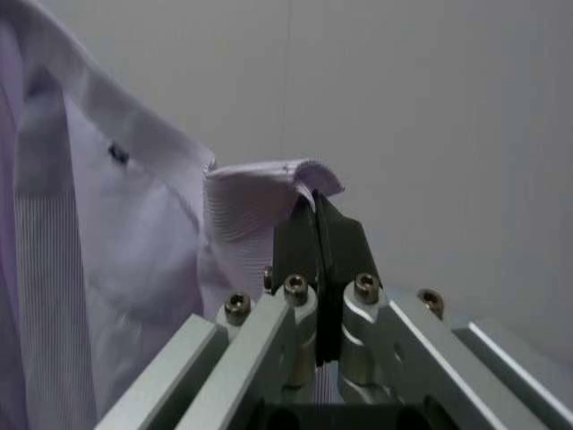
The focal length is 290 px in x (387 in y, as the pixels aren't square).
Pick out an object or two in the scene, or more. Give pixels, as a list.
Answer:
- shirt [259,202]

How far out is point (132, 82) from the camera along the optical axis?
842mm

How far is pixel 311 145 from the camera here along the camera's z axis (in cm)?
64.6
